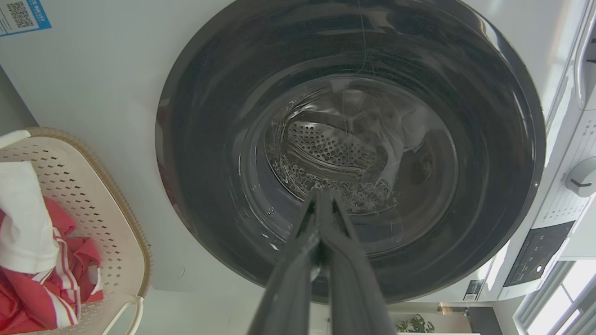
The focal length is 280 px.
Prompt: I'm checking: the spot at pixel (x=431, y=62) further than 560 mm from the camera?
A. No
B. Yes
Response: A. No

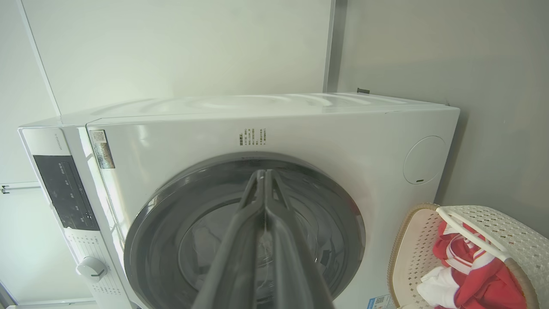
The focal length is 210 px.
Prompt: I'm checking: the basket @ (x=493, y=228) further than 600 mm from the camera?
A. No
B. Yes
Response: A. No

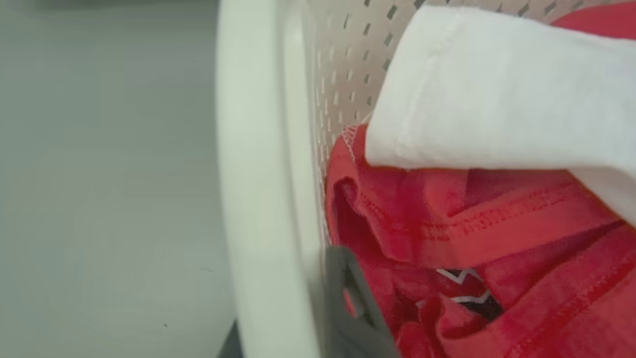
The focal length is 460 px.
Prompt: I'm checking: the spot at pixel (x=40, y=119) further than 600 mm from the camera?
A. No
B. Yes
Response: A. No

